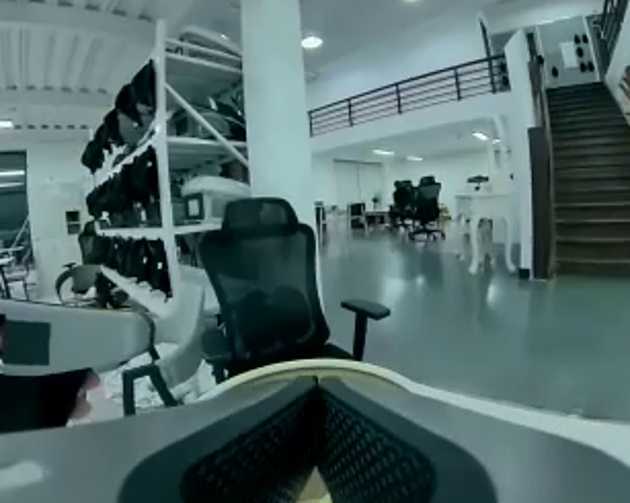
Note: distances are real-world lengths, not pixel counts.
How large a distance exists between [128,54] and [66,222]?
2.914m

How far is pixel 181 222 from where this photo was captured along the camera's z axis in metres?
1.508

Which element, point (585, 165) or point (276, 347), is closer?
point (276, 347)

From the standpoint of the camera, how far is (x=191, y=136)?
140.2 centimetres

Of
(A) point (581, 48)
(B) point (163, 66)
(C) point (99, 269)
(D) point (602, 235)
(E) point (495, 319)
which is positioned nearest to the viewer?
(B) point (163, 66)

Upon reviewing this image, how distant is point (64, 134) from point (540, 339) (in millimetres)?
6214

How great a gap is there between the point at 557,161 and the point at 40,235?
708.2 centimetres

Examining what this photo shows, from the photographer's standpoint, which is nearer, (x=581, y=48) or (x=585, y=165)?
(x=585, y=165)

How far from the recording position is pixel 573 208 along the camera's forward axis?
8.021 feet

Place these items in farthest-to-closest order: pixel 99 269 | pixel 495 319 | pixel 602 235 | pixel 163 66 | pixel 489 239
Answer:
pixel 489 239 → pixel 99 269 → pixel 602 235 → pixel 495 319 → pixel 163 66

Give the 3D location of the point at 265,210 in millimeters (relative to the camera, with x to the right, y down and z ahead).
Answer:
(-211, -174, 1303)

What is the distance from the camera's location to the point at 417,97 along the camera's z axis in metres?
5.520

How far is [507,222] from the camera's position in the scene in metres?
2.471

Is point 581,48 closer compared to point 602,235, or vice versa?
point 602,235

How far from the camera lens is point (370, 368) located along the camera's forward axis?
243 millimetres

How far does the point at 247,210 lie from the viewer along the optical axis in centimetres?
127.3

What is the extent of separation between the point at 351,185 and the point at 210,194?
4.874m

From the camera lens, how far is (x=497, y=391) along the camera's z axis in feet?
3.770

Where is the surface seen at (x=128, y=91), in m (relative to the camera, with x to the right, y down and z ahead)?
(-0.928, -0.771, 1.281)

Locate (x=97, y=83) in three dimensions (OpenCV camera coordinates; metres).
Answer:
(-2.691, -2.008, 3.038)

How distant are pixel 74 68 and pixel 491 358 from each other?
4.526 m

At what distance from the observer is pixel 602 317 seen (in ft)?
4.713

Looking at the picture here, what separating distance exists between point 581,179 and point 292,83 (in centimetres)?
314.7
